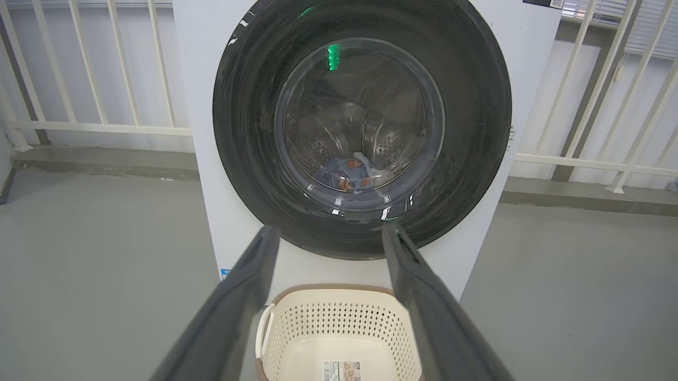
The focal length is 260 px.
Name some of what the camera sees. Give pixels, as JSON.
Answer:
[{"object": "clothes", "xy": [353, 174]}]

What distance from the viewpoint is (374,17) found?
356 millimetres

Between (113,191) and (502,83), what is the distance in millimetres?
1433

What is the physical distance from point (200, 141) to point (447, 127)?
0.423m

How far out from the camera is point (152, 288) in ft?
2.218

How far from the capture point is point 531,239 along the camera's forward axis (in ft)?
3.292

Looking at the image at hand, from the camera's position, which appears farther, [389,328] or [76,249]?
[76,249]

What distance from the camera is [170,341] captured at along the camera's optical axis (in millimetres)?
532

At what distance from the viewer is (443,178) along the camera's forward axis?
0.452 meters

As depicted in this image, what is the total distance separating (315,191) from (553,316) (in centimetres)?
72.2

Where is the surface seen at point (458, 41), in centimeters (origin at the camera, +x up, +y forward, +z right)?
(19.9, 35.1, 16.8)

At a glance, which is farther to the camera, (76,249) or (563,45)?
(563,45)

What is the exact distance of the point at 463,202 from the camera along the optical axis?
452mm

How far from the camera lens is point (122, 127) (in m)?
1.193

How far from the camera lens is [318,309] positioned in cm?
56.7

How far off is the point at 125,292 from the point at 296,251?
1.616 ft

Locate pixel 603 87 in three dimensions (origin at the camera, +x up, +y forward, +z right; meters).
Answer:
(0.464, 1.155, 1.255)

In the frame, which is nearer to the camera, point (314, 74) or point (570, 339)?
point (314, 74)
